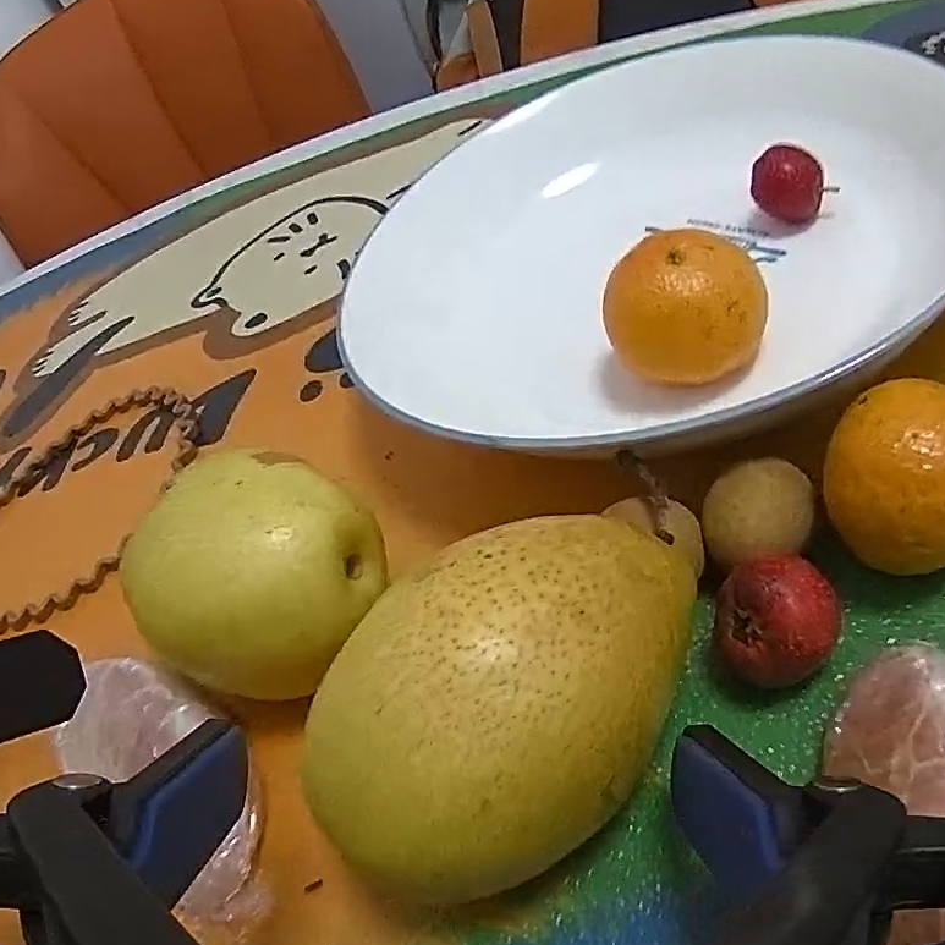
Q1. Which of the large yellow fruit at (488,717) or the red fruit at (780,617) would need the larger backdrop to be photographed in full?
A1. the large yellow fruit

Q2. Moving sideways at a steady speed, the red fruit at (780,617) would exit the picture quickest by heading which way, right or left?
A2. right

Q3. Suppose the robot is aiming for the large yellow fruit at (488,717) but is positioned above the red fruit at (780,617) by mistake. To fix this, should it move right or left?
A3. left

Q4. If a camera's view just spans the red fruit at (780,617), would the large yellow fruit at (488,717) at that same distance fit inside it too?
A4. no

Q5. If this photo were flipped vertically, top to bottom, would the large yellow fruit at (488,717) be on the right or left side of the small yellow fruit at (759,507)?
A5. left

